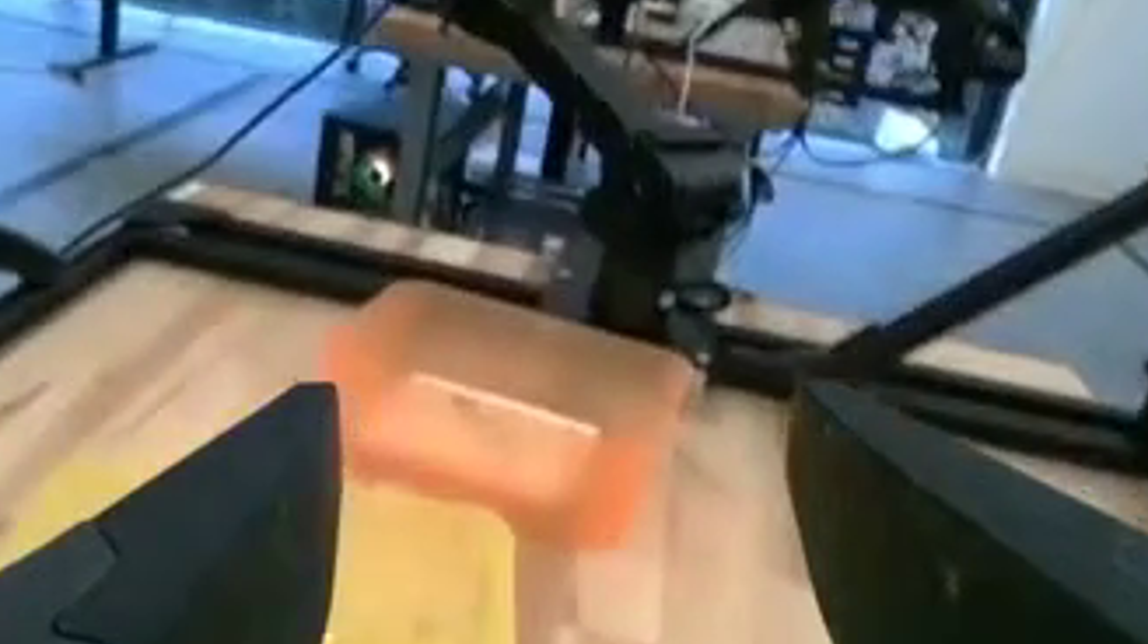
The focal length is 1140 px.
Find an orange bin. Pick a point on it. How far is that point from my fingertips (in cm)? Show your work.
Where the fingertips would meet: at (579, 437), depth ≈ 11.0 cm
Orange bin: at (516, 407), depth ≈ 66.0 cm
Forward = object depth - fingertip depth = 66.0 - 11.0 = 55.0 cm
Right of the fingertips ≈ 1.5 cm
Down from the fingertips ≈ 7.9 cm
Straight-line distance = sqrt(forward^2 + right^2 + down^2) = sqrt(55.0^2 + 1.5^2 + 7.9^2) = 55.6 cm
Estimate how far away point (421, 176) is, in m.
2.412
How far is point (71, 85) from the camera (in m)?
4.645
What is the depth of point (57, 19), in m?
5.233
